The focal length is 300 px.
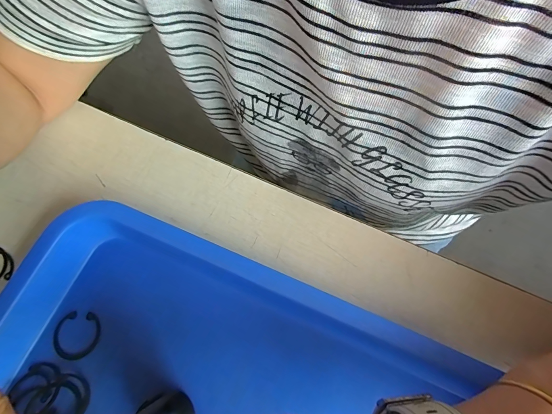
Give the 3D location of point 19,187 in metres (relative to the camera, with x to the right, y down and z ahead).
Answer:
(-0.235, -0.018, 0.274)

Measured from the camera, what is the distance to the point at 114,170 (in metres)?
0.282

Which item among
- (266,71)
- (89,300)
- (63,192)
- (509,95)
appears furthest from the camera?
(63,192)

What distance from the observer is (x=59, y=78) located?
0.832 ft

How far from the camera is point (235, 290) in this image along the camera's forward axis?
0.817ft

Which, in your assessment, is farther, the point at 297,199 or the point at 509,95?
the point at 297,199

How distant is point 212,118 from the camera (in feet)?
1.005

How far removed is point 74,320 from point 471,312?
31.1cm

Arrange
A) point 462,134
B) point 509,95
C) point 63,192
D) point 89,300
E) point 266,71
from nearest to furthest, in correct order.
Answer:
point 509,95, point 462,134, point 266,71, point 89,300, point 63,192

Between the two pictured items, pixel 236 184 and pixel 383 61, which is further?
pixel 236 184

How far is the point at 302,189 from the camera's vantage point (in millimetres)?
302

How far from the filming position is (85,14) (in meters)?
0.208

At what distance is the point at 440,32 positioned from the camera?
13.8cm

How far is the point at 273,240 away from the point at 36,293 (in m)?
0.185

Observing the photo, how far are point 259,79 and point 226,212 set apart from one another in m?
0.114

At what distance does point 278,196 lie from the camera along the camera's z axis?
10.56 inches

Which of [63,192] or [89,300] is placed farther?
[63,192]

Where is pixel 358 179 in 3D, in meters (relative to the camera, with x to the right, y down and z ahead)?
(0.064, -0.021, 0.231)

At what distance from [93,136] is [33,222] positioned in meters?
0.094

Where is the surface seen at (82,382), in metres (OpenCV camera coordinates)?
(-0.144, 0.130, 0.222)

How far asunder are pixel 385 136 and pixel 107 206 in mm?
217

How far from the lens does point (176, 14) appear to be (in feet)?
0.702

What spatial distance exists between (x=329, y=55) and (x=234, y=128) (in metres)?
0.167
